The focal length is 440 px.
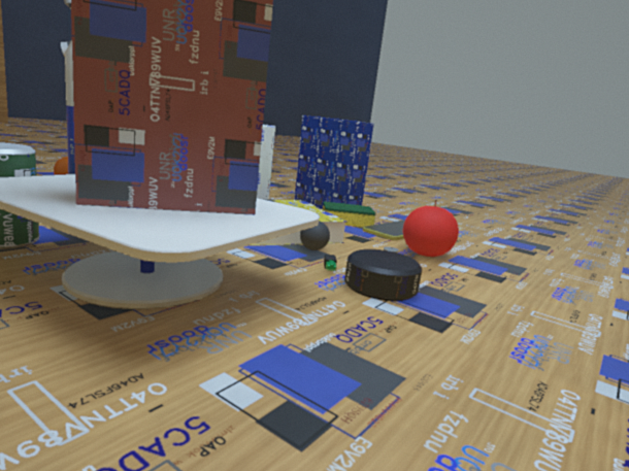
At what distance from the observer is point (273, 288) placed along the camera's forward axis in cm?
47.2

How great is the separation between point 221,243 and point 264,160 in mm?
505

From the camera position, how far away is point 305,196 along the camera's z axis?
0.942 m

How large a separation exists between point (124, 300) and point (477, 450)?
29.8cm

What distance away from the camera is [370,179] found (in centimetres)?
155.2

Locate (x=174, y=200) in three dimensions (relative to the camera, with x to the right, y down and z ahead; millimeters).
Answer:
(-125, -31, 397)

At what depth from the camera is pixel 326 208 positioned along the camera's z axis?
2.598 feet

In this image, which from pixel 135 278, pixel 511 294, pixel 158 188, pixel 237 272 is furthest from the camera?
pixel 511 294

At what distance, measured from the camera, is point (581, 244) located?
2.896ft

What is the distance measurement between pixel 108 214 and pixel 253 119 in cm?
14.6

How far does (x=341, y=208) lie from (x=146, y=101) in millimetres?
471

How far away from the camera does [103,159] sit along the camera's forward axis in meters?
0.374

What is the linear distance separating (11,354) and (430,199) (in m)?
1.109

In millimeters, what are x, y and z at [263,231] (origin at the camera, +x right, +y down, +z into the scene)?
(-42, -4, 366)

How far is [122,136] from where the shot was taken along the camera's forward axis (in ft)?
1.223

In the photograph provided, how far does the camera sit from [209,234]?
0.338 metres

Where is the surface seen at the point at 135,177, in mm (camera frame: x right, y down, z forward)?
(-155, -50, 384)

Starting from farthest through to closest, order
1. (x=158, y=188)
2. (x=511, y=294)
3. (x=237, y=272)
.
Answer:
1. (x=511, y=294)
2. (x=237, y=272)
3. (x=158, y=188)

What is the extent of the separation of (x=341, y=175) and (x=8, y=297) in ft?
1.946

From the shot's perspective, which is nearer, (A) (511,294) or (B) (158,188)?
(B) (158,188)

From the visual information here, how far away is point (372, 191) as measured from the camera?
4.205ft

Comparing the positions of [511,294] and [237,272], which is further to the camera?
[511,294]
